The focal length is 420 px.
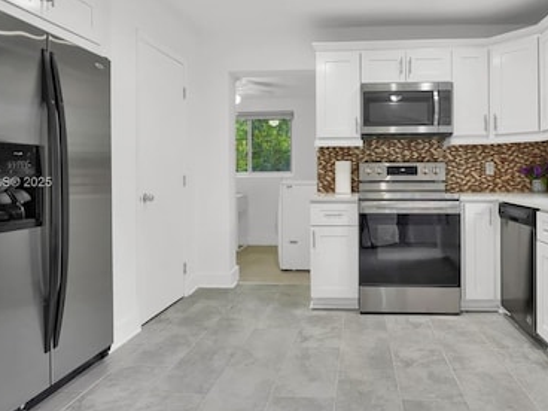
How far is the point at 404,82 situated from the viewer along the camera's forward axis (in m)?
3.36

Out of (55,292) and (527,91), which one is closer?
(55,292)

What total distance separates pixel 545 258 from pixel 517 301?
0.58 metres

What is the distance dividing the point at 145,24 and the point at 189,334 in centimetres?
223

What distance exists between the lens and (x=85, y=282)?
8.12ft

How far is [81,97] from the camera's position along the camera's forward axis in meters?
2.40

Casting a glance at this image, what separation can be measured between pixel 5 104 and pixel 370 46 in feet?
8.57

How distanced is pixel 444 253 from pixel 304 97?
402 centimetres

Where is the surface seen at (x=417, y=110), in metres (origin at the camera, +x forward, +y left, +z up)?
(3.35, -1.22, 0.80)

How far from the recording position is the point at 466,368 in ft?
7.36

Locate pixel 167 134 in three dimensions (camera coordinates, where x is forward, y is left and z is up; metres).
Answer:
(3.54, 0.83, 0.58)

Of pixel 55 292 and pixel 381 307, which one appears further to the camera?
pixel 381 307

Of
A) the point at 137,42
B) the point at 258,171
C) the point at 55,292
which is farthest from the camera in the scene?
the point at 258,171

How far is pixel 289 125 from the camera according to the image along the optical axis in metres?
6.59

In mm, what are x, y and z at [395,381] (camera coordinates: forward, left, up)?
(2162, -646, -916)

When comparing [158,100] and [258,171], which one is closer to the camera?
[158,100]

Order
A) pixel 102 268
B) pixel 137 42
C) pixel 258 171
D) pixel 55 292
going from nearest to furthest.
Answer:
pixel 55 292, pixel 102 268, pixel 137 42, pixel 258 171

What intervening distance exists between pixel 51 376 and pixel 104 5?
2.09m

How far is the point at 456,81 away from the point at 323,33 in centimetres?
131

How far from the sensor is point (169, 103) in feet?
11.7

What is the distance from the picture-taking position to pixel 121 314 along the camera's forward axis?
296 centimetres

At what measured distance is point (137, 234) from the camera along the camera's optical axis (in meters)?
3.13

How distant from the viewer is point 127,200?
3003 mm
